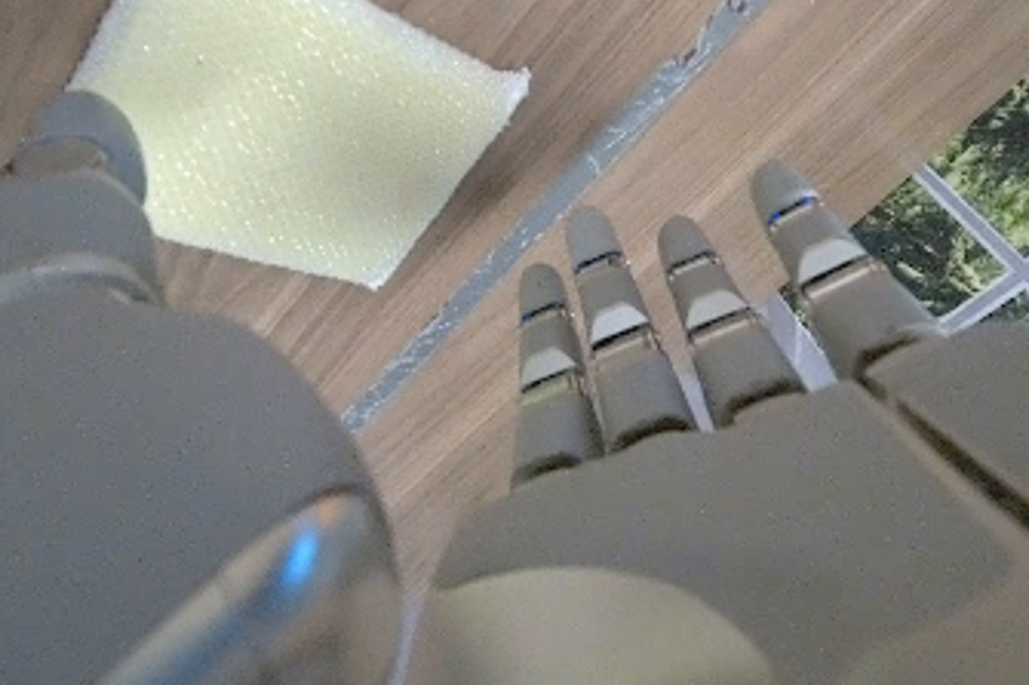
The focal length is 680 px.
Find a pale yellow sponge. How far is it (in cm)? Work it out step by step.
Position in the image: (317, 121)
Opposite edges: (105, 18), (439, 208)
Size in the image = sqrt((439 - 105)^2 + (208 - 18)^2) = 384 px
True size: about 10.5 cm
Depth = focal length * true size / size in the image = 680 * 10.5 / 384 = 18.6 cm
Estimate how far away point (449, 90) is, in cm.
19.7
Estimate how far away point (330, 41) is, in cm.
16.6
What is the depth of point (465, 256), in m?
0.266
